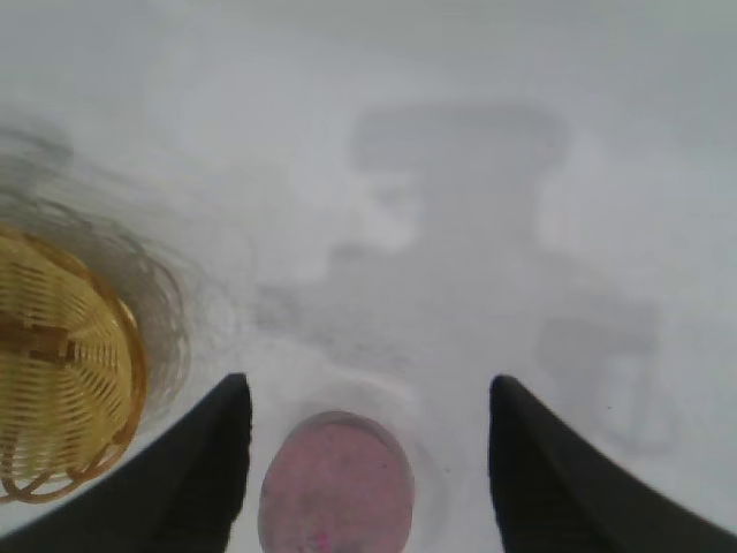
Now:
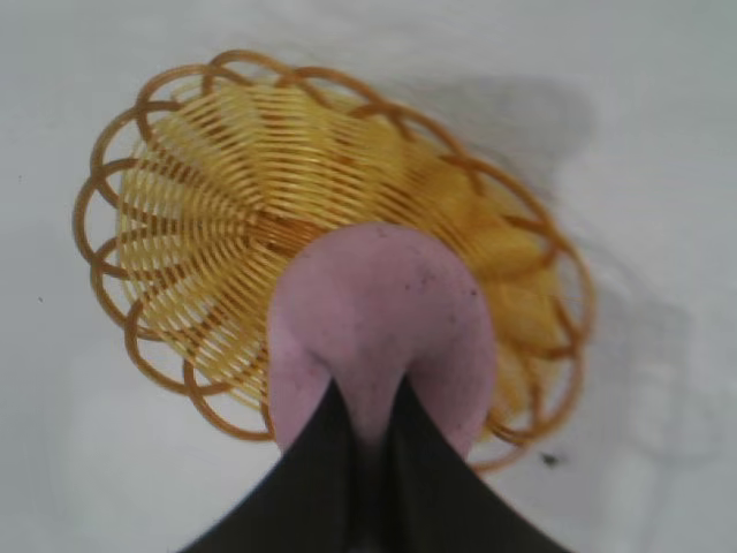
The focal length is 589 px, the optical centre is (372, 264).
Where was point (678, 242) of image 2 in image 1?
[252, 255]
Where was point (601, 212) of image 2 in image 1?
[192, 245]
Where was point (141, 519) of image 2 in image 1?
out of view
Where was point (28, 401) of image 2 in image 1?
out of view
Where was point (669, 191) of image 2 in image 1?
[235, 218]
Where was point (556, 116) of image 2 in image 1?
[140, 180]
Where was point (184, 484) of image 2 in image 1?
out of view
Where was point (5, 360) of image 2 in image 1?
out of view
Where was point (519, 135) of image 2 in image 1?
[118, 200]
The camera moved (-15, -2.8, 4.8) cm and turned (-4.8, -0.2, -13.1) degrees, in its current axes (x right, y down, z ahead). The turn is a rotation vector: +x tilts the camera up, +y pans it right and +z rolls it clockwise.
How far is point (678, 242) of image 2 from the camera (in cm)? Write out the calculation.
Same point in image 1: (252, 255)
Lens distortion: small
Without the rotation = (252, 255) rotated by (4.8, 0.2, 13.1) degrees = (264, 179)
Parallax in x = 264 - 678 = -414 px
Pixels from centre = 264 - 372 = -108 px
Depth = (focal length * move right - pixels from centre * move ahead) / parallax = (589 * (-15) - (-108) * 4.8) / (-414) = (-8835 - (-518.4)) / (-414) = -8316.6 / (-414) = 20.1 cm
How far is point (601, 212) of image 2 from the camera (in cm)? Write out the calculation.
Same point in image 1: (192, 245)
Lens distortion: small
Without the rotation = (192, 245) rotated by (4.8, 0.2, 13.1) degrees = (207, 155)
Parallax in x = 207 - 601 = -394 px
Pixels from centre = 207 - 372 = -165 px
Depth = (focal length * move right - pixels from centre * move ahead) / parallax = (589 * (-15) - (-165) * 4.8) / (-394) = (-8835 - (-792)) / (-394) = -8043 / (-394) = 20.4 cm
